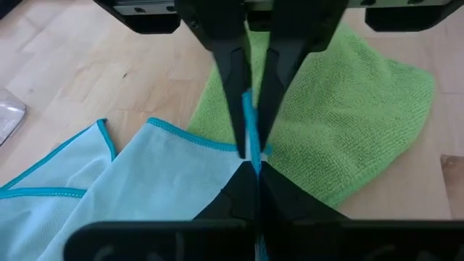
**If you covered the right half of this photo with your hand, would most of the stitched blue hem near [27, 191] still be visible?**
yes

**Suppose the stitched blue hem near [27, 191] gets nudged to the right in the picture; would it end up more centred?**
yes

